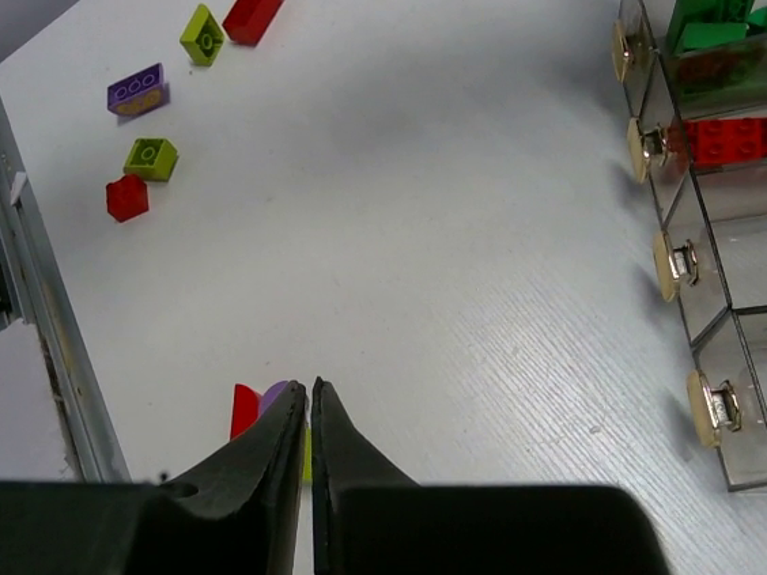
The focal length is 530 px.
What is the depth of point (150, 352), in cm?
43.2
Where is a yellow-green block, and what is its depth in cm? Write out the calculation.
Pixel: (203, 34)
Edges: (186, 27), (220, 46)
Apparent span = √((220 - 186)² + (46 - 27)²) = 39 px
Physical span ≈ 3.7 cm
Depth = focal length · physical span / apparent span = 530 · 3.7 / 39 = 50.3 cm
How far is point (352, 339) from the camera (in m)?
0.377
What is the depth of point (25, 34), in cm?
69.3
